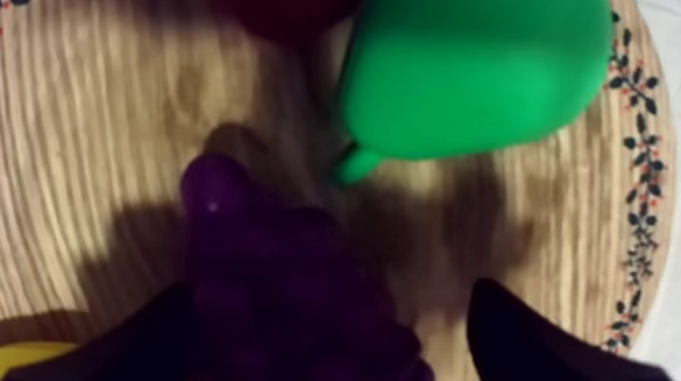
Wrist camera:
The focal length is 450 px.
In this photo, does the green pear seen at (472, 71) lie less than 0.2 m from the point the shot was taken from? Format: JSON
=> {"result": true}
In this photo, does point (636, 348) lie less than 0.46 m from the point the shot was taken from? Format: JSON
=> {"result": true}
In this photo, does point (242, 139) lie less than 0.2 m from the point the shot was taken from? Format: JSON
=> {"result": true}
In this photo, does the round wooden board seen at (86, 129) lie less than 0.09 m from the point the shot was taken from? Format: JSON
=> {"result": false}
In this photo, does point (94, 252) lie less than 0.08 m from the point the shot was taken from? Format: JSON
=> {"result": false}
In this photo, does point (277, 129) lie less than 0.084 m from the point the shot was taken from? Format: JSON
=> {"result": false}
